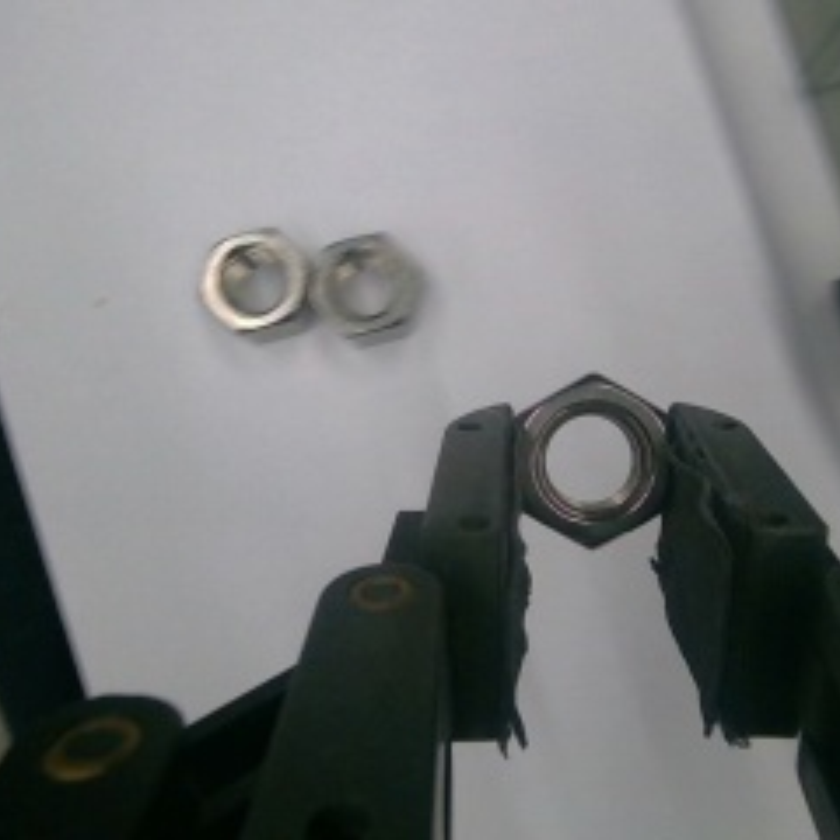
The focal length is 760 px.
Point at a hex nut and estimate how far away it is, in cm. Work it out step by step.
Location: (257, 250)
Edges: (200, 294), (309, 266)
Size in pixels = sqrt((309 - 200)**2 + (294 - 266)**2) = 113 px
True size ~ 2.3 cm
Depth = focal length * true size / size in pixels = 760 * 2.3 / 113 = 15.5 cm
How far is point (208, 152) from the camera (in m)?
0.17
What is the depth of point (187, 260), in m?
0.17
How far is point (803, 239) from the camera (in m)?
0.17
